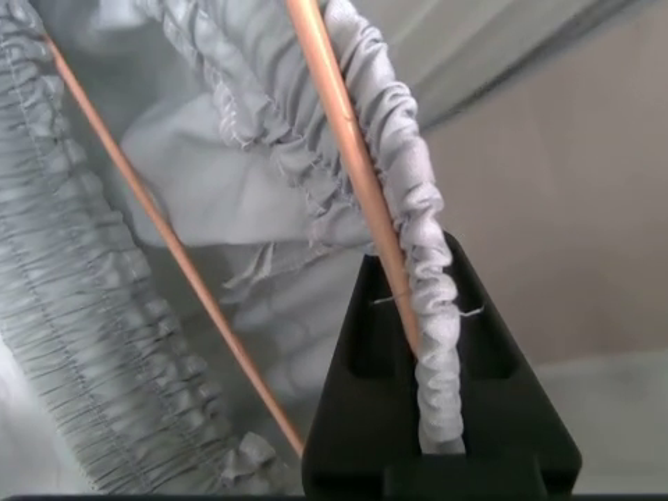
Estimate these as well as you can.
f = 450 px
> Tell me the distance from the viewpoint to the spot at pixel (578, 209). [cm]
Around 106.2 centimeters.
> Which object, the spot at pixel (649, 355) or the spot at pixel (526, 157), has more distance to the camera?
the spot at pixel (526, 157)
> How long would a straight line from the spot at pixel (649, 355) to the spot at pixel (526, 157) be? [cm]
It comes to 57.8 centimeters.
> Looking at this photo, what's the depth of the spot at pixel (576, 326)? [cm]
105.5 centimeters, roughly.
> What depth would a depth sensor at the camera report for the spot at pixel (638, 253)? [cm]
Close to 94.7 centimeters.
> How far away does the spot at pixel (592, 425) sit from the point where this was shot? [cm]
Roughly 104.8 centimeters from the viewpoint.
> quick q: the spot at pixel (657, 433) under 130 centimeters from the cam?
Yep
